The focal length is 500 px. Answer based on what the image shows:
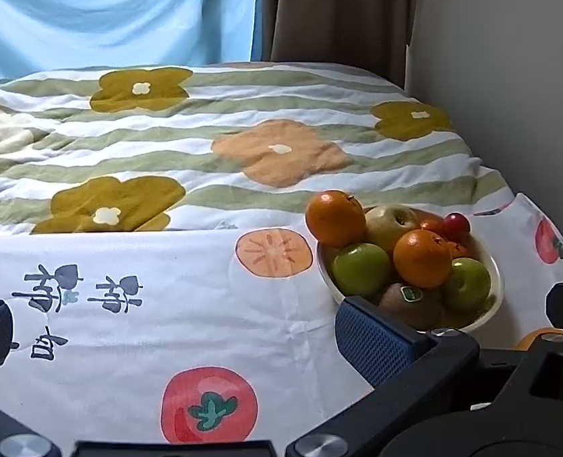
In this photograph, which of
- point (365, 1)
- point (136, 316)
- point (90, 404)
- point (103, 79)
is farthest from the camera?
point (365, 1)

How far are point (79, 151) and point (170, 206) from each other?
0.319 m

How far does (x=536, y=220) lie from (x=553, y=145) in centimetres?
61.2

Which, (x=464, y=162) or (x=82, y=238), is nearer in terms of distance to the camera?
(x=82, y=238)

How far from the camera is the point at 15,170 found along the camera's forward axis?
0.964 meters

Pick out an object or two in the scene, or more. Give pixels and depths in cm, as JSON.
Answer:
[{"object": "rumpled floral duvet", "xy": [115, 154], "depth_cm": 103.2}, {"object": "bowl", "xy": [493, 302], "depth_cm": 46.5}]

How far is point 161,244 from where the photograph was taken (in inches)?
21.16

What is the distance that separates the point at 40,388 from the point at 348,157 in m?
0.862

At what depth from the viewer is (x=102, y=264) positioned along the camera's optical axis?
499mm

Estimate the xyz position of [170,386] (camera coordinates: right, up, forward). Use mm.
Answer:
(-87, -132, 394)

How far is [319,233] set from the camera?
1.588 ft

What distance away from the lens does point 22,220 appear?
33.36 inches

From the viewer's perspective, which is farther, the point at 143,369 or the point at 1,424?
the point at 143,369

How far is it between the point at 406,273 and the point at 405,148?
73.9 cm

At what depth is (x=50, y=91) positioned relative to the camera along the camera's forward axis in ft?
4.115

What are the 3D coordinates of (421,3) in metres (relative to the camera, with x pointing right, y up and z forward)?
(0.492, 0.718, 1.496)

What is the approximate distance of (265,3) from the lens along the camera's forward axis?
1.578 meters

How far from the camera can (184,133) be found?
1.124 m
